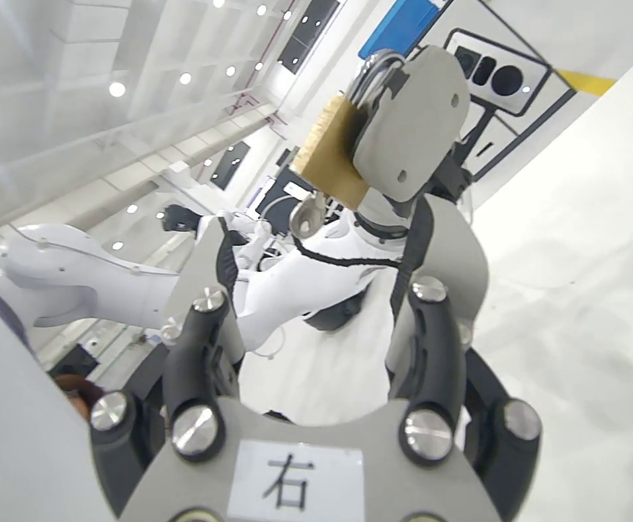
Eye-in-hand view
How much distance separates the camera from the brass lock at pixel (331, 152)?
roughly 11.4 cm
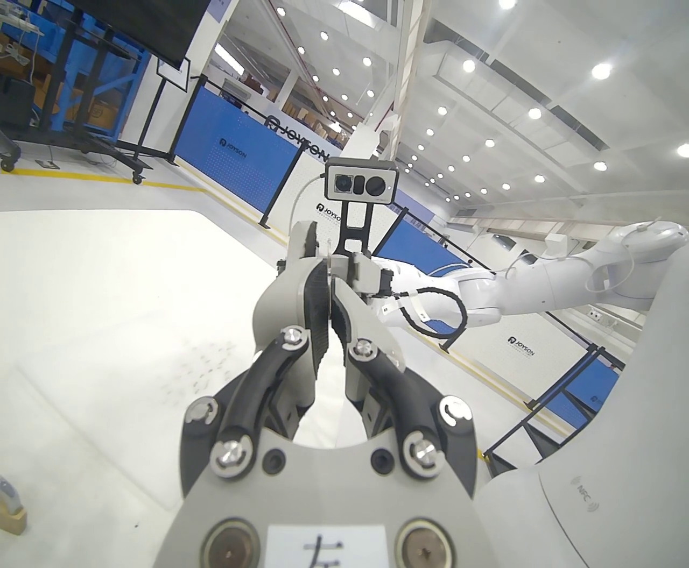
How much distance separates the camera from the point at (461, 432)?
roughly 6.9 cm
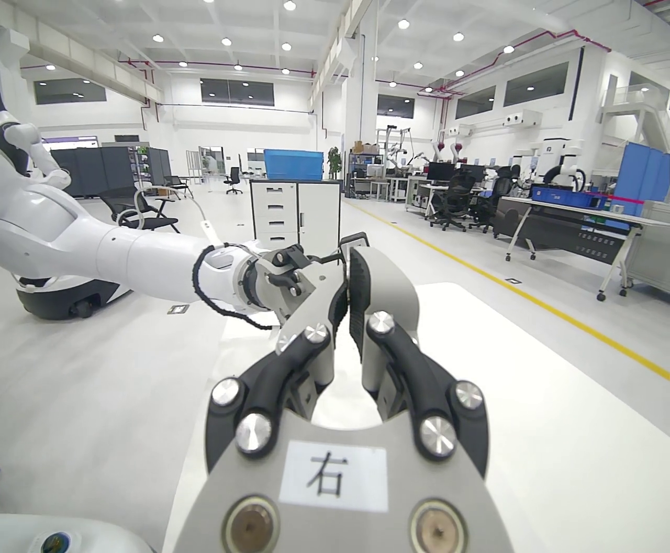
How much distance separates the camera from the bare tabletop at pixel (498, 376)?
roughly 38.9 cm
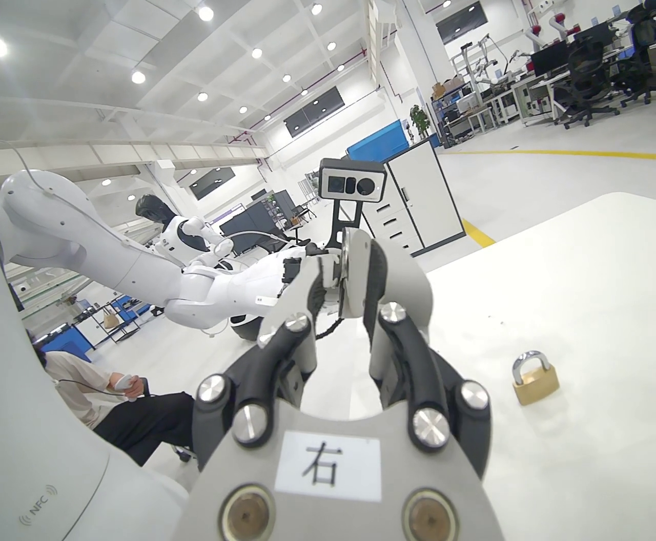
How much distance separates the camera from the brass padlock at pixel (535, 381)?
roughly 23.8 cm
